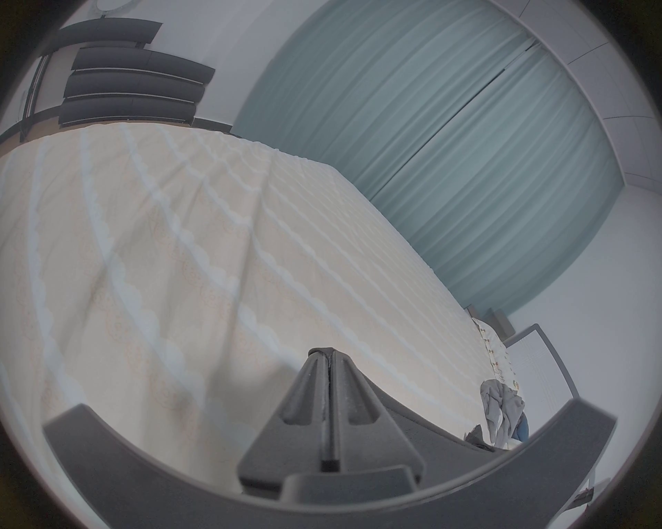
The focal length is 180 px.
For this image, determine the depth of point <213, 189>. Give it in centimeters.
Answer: The camera is 21.8 centimeters from point <213, 189>.
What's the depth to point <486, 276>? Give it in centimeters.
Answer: Estimated at 121.0 centimeters.
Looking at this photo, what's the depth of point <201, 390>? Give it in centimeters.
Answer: It's 8.9 centimeters away.
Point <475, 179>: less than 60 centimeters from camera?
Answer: no
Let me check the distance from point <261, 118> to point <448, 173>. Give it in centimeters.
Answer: Somewhere around 176.4 centimeters.
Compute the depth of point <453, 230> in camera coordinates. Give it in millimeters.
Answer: Roughly 1184 millimeters.
